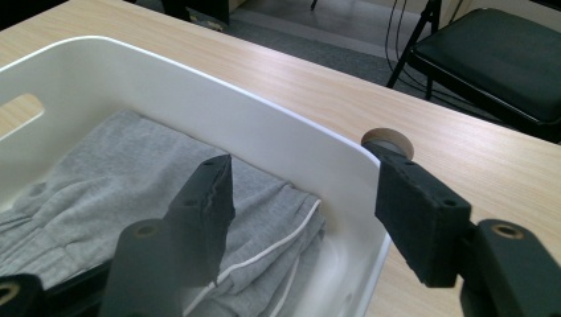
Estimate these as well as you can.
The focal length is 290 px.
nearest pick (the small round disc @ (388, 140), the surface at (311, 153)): surface at (311, 153)
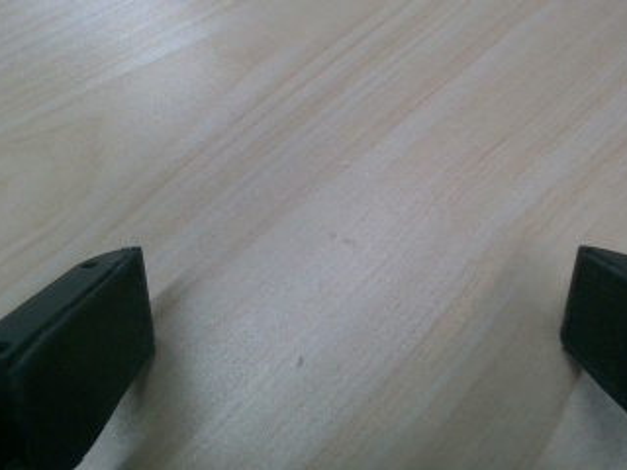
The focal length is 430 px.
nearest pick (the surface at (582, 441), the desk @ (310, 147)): surface at (582, 441)
